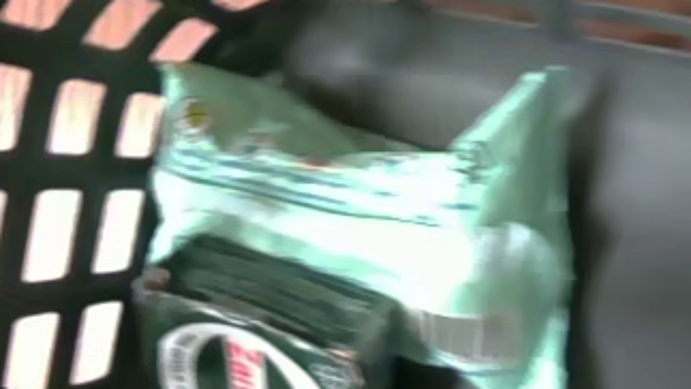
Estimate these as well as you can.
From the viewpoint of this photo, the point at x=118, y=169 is 8 in away.
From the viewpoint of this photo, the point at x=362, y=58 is 8 in away.
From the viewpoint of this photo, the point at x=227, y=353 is 7 in away.
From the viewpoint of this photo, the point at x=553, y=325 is 7 in away.
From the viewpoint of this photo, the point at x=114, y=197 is 8 in away.
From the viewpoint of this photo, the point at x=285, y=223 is 7 in away.
